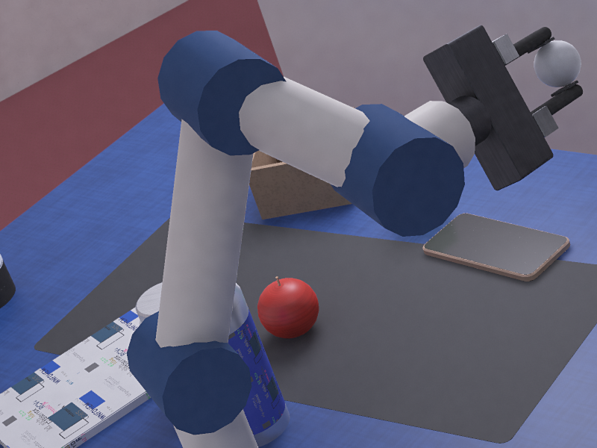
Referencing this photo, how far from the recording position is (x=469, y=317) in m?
1.64

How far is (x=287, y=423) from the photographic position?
1.58m

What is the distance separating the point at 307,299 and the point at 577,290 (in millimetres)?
267

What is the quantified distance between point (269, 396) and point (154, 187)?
57.9cm

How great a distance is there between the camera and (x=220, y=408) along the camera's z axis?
1353mm

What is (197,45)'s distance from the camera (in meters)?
1.29

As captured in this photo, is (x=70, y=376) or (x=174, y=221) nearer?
(x=174, y=221)

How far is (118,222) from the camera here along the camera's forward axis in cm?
202.3

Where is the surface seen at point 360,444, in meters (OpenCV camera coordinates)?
(0.057, 0.201, 1.523)

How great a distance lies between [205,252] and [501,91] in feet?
0.89

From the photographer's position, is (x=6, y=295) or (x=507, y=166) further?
(x=6, y=295)

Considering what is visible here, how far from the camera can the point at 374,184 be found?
1.20 m

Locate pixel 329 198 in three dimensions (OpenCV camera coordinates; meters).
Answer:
(0.035, -0.028, 1.893)

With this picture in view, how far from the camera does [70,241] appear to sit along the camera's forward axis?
2020 mm

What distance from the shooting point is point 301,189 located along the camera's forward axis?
1892 mm

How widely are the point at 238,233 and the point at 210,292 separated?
2.03 inches

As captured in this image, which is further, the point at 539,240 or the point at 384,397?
the point at 539,240

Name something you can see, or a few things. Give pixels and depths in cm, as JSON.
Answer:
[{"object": "ball", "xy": [557, 63], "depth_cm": 140.8}]
